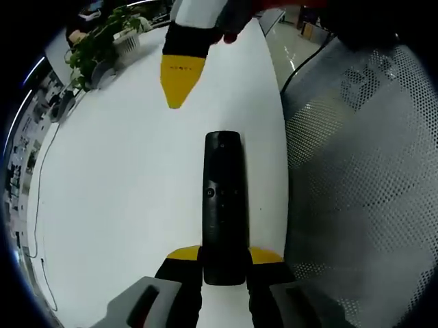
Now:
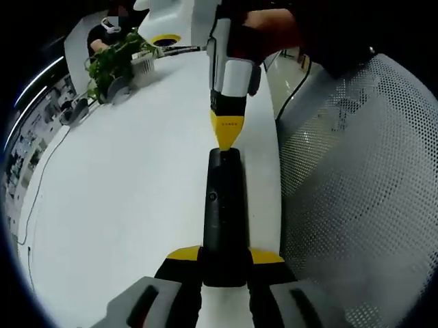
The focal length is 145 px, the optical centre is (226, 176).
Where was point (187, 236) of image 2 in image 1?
[188, 233]
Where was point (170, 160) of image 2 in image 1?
[163, 147]
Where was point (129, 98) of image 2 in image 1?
[116, 79]
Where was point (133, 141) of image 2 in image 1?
[122, 129]
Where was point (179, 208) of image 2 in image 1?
[177, 203]
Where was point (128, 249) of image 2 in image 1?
[132, 249]
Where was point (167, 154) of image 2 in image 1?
[158, 140]
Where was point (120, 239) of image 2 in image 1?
[122, 240]
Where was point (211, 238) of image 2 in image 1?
[210, 238]
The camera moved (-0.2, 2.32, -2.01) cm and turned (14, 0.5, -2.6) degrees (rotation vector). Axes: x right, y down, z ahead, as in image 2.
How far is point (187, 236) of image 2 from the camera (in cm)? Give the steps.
In image 1: (188, 233)
Lens distortion: too large to triangulate
Depth ≈ 13.0 cm
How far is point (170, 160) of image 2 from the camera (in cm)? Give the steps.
In image 1: (163, 147)
Lens distortion: too large to triangulate
Depth ≈ 18.4 cm
